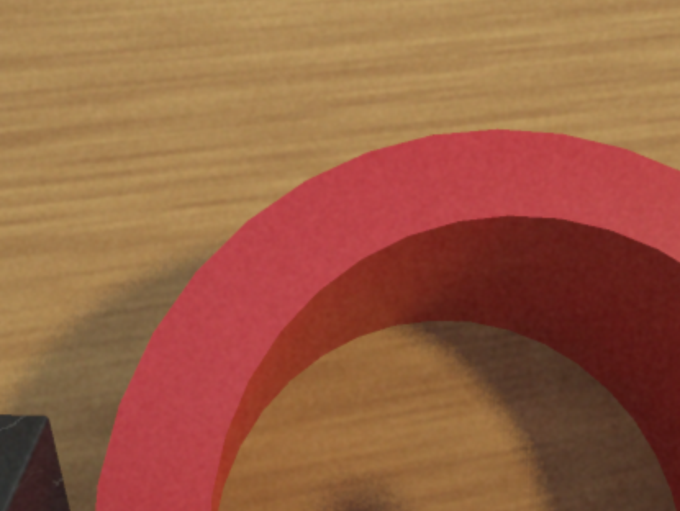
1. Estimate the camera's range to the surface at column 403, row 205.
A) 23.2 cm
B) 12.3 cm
B
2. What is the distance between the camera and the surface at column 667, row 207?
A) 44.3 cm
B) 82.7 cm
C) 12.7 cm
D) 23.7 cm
C
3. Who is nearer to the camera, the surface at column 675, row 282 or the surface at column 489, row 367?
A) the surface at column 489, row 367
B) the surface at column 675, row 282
B
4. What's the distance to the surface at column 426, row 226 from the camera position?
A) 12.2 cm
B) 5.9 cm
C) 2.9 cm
A
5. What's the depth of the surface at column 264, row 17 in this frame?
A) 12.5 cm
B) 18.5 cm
B
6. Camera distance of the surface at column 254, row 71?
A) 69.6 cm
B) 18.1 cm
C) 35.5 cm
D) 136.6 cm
B
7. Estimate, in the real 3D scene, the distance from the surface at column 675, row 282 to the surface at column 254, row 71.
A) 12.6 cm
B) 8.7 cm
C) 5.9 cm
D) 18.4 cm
B
